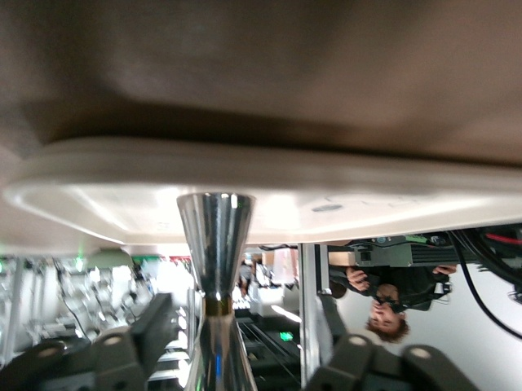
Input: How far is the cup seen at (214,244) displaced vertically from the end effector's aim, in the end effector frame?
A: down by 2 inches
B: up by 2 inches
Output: B
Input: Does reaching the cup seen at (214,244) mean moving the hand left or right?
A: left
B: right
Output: A
